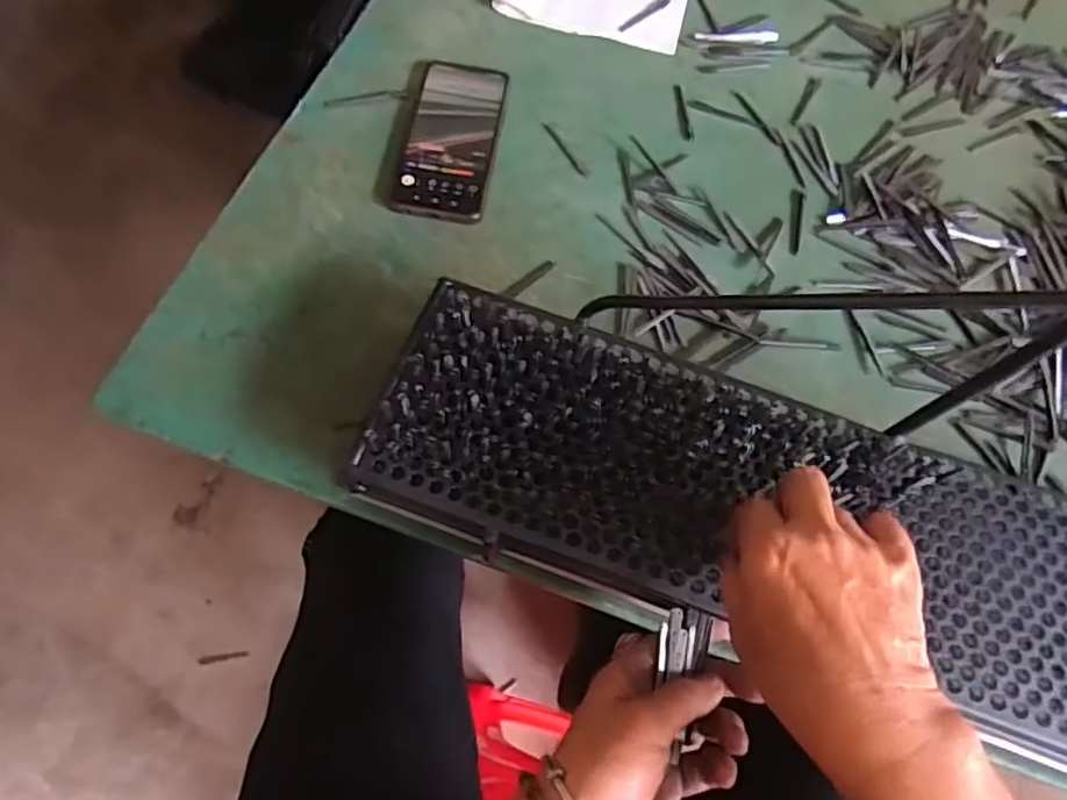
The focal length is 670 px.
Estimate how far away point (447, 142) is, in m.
0.552
